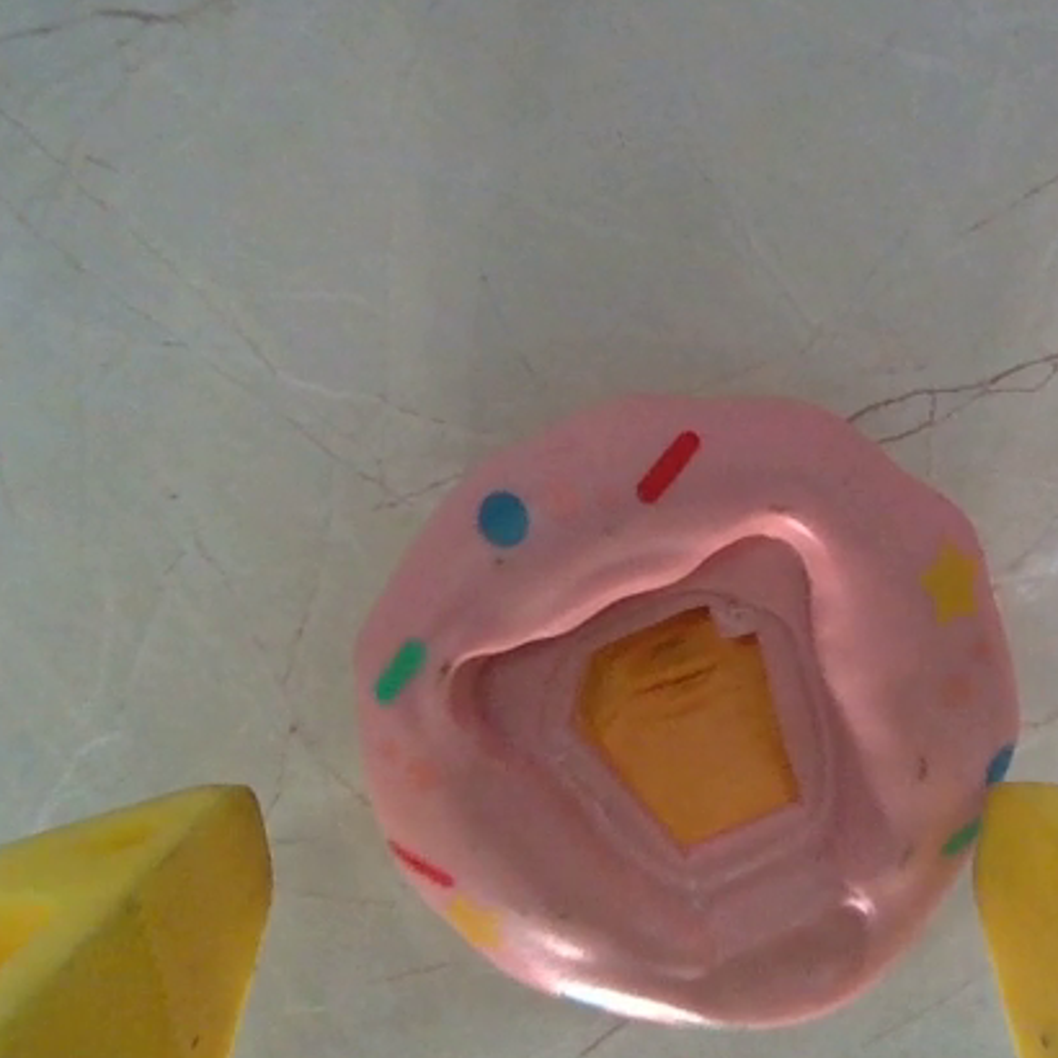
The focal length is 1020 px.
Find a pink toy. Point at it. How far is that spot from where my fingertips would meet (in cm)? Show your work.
Where the fingertips would meet: pixel (620, 838), depth ≈ 9.3 cm
Pink toy: pixel (687, 703), depth ≈ 9.5 cm
Forward = object depth - fingertip depth = 9.5 - 9.3 = 0.2 cm
Right of the fingertips ≈ 0.6 cm
Down from the fingertips ≈ -1.2 cm
Distance = √(forward² + right² + down²) = √(0.2² + 0.6² + (-1.2)²) = 1.4 cm
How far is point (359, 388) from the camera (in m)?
0.102
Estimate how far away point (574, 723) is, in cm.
9.3
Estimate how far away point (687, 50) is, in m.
0.097
